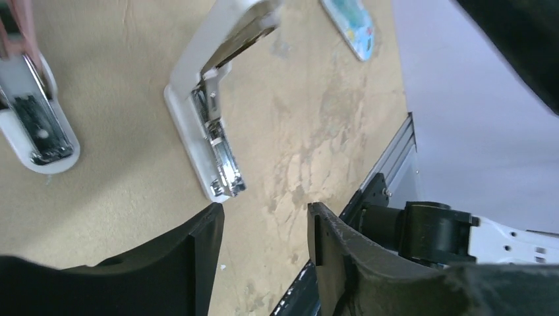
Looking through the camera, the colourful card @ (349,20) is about 40 cm away.
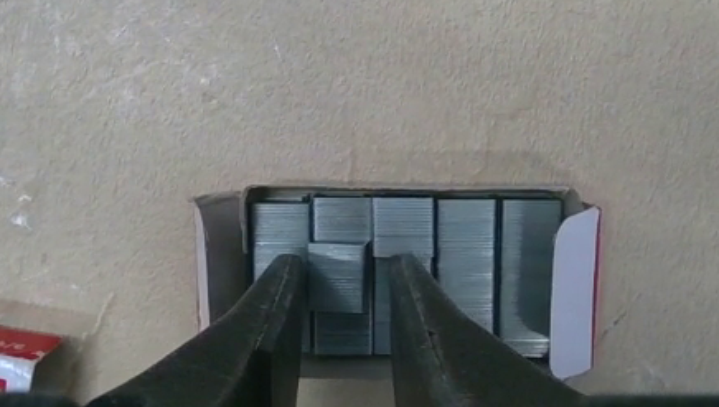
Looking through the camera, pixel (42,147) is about 16 cm away.
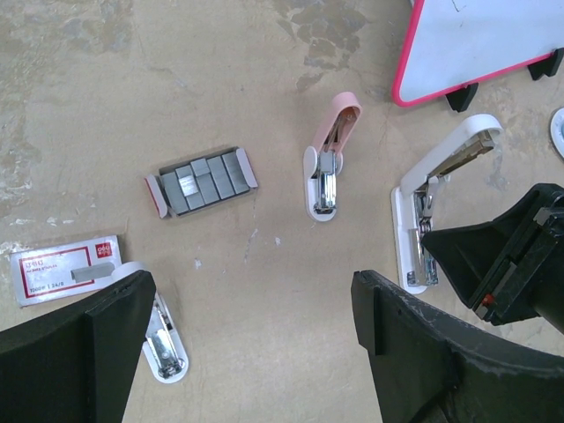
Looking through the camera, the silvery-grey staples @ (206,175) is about 31 cm away.
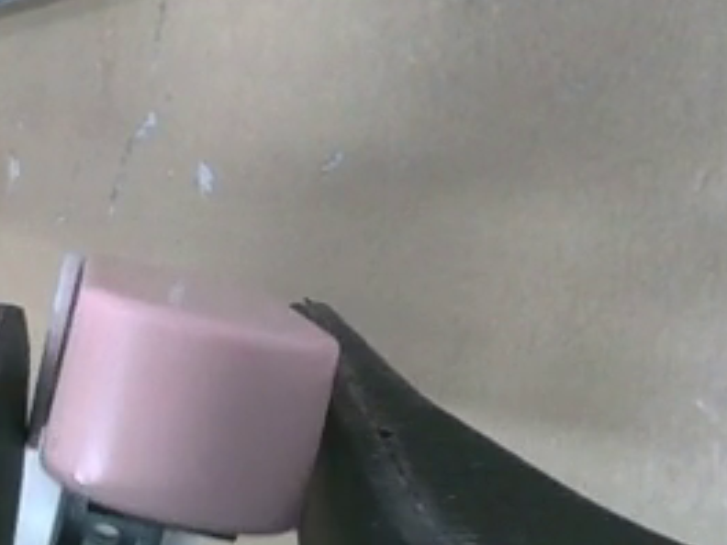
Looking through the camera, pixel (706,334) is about 21 cm away.
